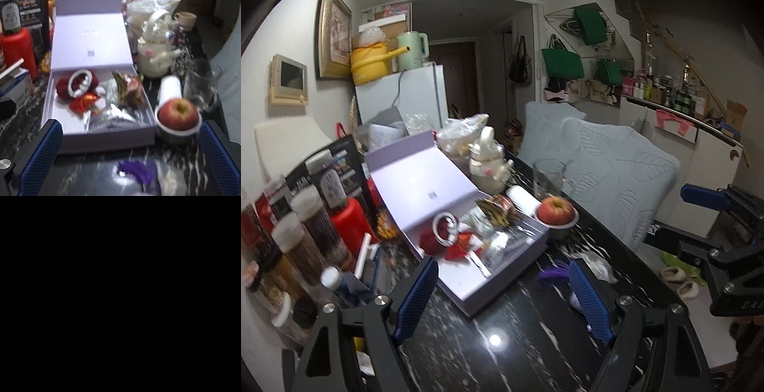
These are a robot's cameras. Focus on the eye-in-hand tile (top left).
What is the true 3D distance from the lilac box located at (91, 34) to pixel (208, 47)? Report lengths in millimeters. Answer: 2334
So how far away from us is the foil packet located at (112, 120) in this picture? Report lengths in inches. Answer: 16.1
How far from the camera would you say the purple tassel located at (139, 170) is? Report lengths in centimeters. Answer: 36.6
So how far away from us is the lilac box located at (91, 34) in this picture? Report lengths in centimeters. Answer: 58.1
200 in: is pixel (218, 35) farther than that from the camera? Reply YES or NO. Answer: NO
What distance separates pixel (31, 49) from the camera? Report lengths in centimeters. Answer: 52.0
